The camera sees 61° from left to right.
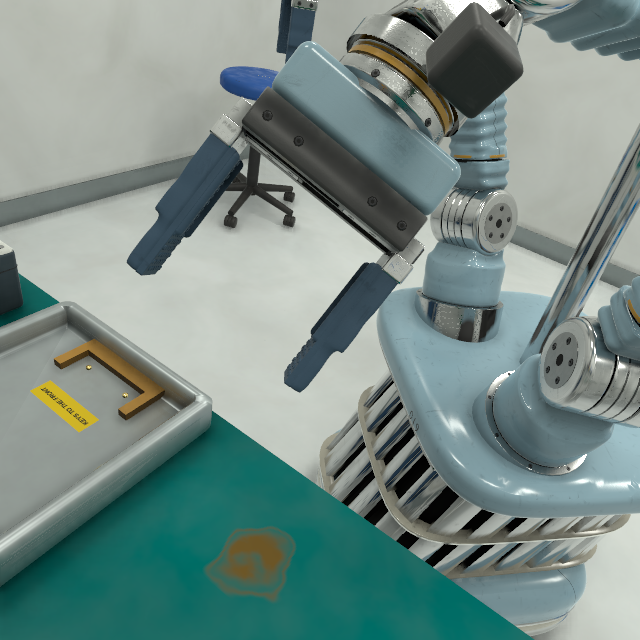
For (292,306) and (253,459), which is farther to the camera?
(292,306)

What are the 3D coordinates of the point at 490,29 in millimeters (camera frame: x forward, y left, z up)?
(173, -55, 93)

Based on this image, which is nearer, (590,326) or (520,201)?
(590,326)

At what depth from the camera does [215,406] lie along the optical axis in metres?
1.44

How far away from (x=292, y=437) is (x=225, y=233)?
109.2cm

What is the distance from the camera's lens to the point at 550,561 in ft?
3.30

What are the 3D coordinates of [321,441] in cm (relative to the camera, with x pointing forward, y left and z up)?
(140.4, -0.4, -31.5)

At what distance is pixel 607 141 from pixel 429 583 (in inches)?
93.75

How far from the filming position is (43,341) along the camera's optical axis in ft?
1.42

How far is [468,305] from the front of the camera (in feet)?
3.10

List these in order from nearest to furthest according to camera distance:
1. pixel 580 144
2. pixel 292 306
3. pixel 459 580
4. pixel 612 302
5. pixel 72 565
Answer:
pixel 72 565 → pixel 612 302 → pixel 459 580 → pixel 292 306 → pixel 580 144

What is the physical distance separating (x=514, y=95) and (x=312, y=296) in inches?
52.08

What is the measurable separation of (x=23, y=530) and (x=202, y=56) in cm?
246.0

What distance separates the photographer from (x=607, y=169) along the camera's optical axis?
7.466 feet

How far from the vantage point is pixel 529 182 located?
247.6 centimetres

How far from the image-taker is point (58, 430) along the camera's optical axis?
36.5cm

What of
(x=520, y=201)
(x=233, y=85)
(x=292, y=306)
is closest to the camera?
(x=292, y=306)

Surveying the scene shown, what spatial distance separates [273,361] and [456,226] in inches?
32.95

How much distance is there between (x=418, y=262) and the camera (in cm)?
229.8

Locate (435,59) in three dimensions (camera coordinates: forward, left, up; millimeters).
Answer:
(184, -39, 88)

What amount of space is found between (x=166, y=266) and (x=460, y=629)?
1782mm

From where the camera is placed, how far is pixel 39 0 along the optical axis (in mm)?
1729

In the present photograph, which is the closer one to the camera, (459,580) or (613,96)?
(459,580)
